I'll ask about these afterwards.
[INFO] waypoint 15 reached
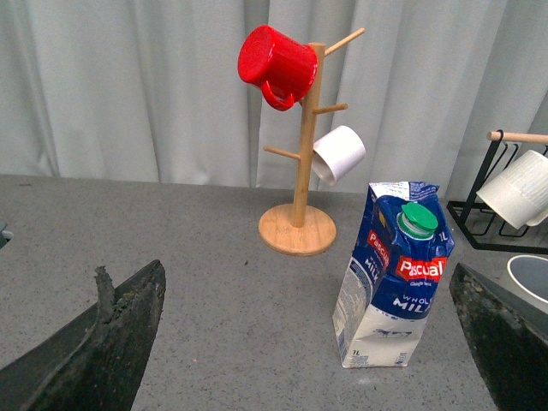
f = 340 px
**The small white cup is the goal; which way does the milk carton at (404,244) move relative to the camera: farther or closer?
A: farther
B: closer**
A

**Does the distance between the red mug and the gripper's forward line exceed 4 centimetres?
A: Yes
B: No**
B

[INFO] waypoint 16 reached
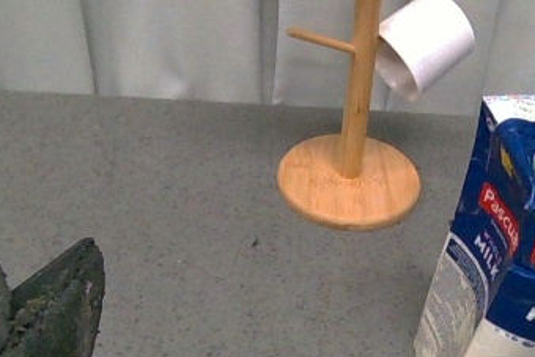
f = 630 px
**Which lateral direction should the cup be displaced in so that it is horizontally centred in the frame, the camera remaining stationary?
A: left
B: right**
A

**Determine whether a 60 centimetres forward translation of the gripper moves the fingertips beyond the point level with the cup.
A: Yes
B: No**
A

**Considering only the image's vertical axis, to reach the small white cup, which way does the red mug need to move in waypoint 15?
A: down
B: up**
A

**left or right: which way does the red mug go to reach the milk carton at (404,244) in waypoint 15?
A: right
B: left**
A

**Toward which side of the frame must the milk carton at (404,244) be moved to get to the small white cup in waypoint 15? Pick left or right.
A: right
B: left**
A

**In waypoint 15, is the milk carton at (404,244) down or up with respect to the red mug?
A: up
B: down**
B

